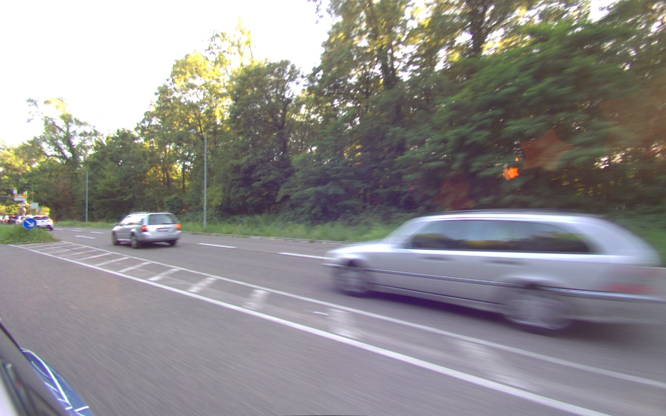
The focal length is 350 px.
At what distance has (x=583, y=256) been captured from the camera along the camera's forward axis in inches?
144

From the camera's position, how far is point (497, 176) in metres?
17.5

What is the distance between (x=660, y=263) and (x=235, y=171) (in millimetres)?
31856

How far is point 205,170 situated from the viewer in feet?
129

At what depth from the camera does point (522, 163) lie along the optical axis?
14525mm

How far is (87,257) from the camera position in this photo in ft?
38.7

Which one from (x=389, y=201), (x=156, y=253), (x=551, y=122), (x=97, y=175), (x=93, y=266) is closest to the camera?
(x=93, y=266)

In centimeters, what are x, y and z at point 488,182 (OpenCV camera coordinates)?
(813, -122, 1746)

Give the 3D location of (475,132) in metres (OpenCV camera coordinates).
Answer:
(6.45, -3.13, 15.10)

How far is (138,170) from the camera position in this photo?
48079 mm

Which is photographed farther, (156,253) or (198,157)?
(198,157)

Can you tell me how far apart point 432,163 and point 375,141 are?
756cm

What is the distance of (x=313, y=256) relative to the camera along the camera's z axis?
10922 millimetres

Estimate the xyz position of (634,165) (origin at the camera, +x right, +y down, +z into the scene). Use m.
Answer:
(11.52, -1.50, 13.01)

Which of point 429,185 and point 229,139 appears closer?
point 429,185

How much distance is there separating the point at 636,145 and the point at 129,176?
5381cm

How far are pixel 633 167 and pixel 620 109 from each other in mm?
2302

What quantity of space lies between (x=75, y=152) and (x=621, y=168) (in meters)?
70.3

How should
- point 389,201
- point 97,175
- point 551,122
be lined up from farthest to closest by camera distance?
1. point 97,175
2. point 389,201
3. point 551,122

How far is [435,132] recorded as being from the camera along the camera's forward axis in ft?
61.6

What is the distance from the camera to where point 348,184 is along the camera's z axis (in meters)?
23.4

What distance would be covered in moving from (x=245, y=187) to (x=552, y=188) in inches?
1037

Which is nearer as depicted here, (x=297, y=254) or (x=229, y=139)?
(x=297, y=254)
